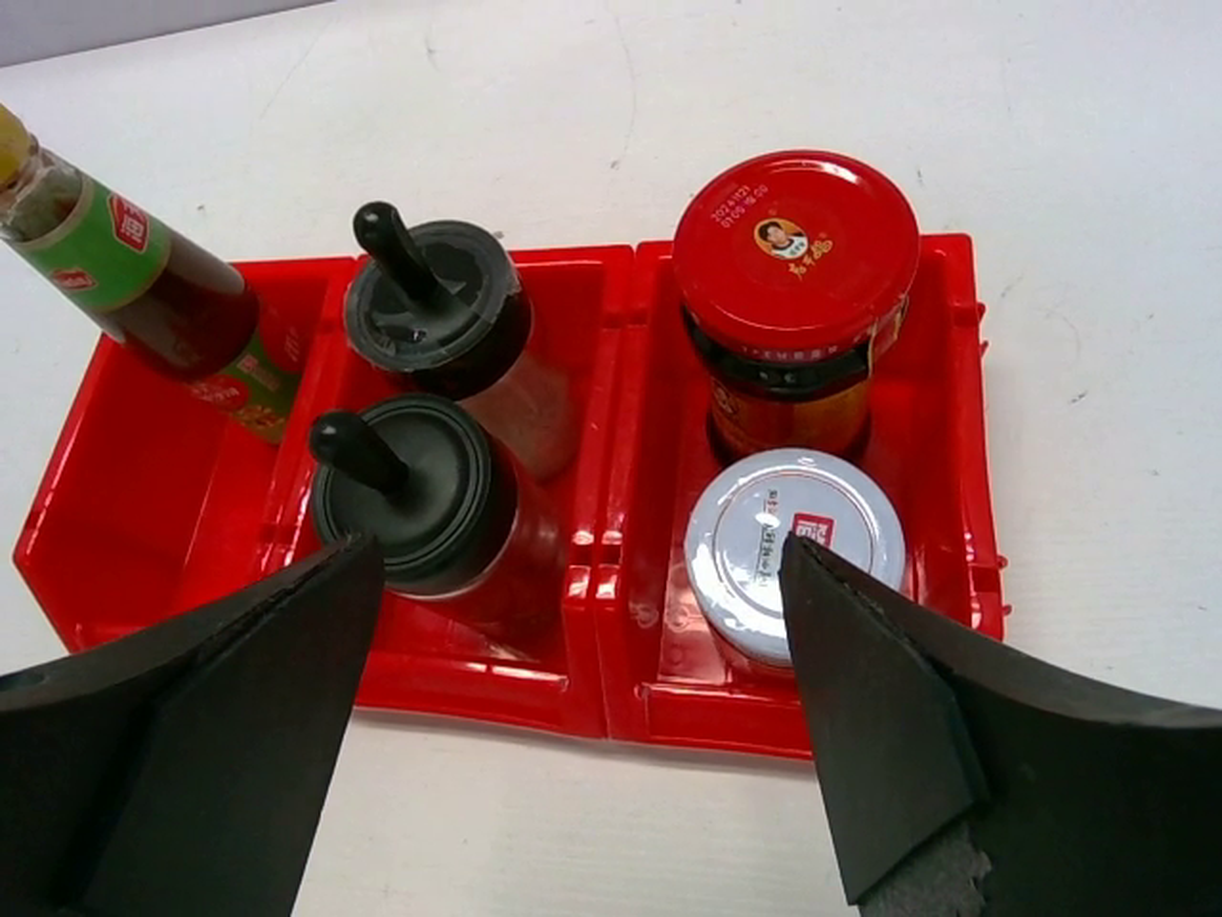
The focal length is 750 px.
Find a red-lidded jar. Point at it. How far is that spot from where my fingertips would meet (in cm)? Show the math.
Where the fingertips would meet: pixel (579, 553), depth ≈ 14.9 cm
Red-lidded jar: pixel (799, 243), depth ≈ 20.0 cm
Ahead = object depth - fingertip depth = 20.0 - 14.9 = 5.1 cm
Right of the fingertips ≈ 5.7 cm
Down from the fingertips ≈ -7.7 cm
Straight-line distance = √(ahead² + right² + down²) = √(5.1² + 5.7² + (-7.7)²) = 10.9 cm
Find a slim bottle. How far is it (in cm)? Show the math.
Location: (159, 295)
Edge pixels: (103, 327), (170, 230)
Size in pixels = √((170 - 103)² + (327 - 230)²) = 118 px
Actual size ≈ 4.4 cm
Distance from the camera = focal length × actual size / size in pixels = 750 × 4.4 / 118 = 28.0 cm
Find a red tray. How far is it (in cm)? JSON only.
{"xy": [159, 526], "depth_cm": 35.2}
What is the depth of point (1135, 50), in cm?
35.9
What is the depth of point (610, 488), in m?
0.249
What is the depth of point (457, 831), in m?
0.295
